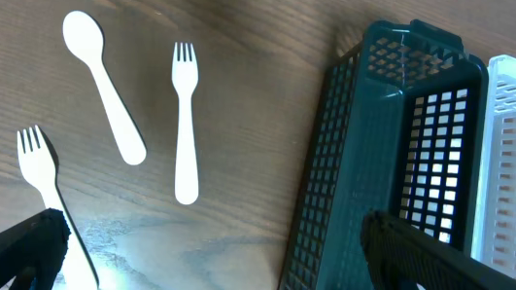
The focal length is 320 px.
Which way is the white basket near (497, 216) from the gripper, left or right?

Right, I think.

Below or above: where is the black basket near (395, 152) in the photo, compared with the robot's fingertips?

In the photo, the black basket near (395, 152) is above the robot's fingertips.

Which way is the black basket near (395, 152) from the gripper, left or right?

Right, I think.

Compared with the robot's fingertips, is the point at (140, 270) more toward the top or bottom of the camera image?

The point at (140, 270) is nearer the bottom of the camera image than the robot's fingertips.

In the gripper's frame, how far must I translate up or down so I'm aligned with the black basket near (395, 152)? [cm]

Move the gripper 11.8 centimeters down.

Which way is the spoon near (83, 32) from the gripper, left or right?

Left, I think.

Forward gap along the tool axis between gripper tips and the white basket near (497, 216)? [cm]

The white basket near (497, 216): 19.4 centimeters.

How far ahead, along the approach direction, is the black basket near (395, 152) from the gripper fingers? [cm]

About 22.5 centimeters along the axis.

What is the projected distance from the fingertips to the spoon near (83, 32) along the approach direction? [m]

0.239 meters.

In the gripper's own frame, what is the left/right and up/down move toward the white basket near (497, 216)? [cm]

Go 31.9 centimeters right and 18.3 centimeters down.

